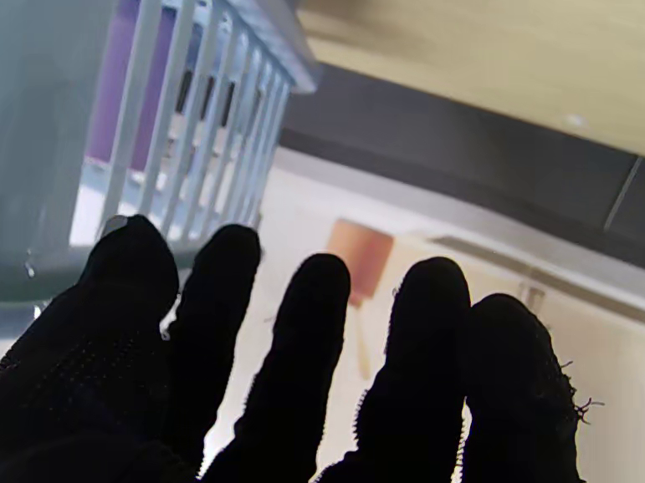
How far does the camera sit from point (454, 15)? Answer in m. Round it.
0.31

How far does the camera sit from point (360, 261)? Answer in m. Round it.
0.54

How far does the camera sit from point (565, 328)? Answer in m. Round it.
0.50

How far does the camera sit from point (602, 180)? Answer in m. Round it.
0.49

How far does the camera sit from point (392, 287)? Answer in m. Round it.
0.53

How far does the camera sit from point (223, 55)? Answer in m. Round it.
0.21

